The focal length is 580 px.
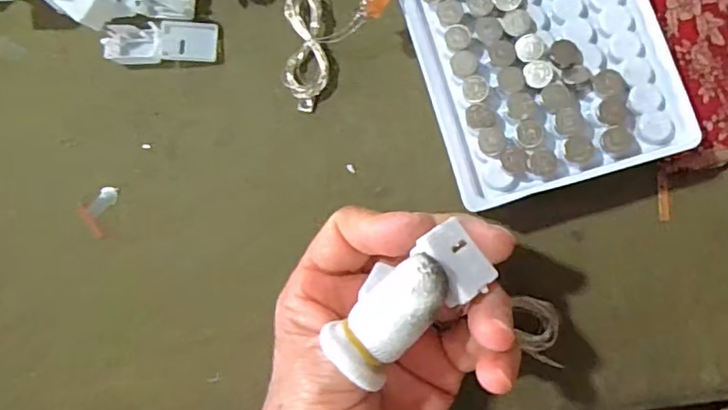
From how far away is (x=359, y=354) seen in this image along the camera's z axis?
0.194 meters

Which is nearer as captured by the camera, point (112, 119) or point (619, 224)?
point (619, 224)

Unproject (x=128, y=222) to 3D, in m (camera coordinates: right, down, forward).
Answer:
(-0.120, 0.008, 0.299)

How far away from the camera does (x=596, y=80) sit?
22.7 centimetres

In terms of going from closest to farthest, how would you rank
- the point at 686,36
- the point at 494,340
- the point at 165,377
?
1. the point at 494,340
2. the point at 686,36
3. the point at 165,377

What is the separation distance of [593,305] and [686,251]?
0.157 ft

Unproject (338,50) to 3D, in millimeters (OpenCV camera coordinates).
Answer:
(-12, -76, 279)

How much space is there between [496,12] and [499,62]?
0.071ft

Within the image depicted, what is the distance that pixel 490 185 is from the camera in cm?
23.8

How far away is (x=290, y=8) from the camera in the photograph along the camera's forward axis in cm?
27.9

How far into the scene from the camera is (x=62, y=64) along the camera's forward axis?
11.84 inches

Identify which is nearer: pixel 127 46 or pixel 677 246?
pixel 677 246

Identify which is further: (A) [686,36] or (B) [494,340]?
(A) [686,36]

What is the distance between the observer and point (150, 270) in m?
0.299

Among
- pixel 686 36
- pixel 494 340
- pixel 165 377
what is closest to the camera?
pixel 494 340

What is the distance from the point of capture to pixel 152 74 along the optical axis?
0.296 m

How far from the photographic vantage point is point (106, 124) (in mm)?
300

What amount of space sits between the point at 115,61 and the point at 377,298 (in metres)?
0.193

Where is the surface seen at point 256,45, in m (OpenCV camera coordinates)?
(-0.054, -0.081, 0.288)

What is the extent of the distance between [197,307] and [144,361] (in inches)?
1.46

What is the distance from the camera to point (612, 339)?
256 millimetres

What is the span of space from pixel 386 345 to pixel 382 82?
13.6cm
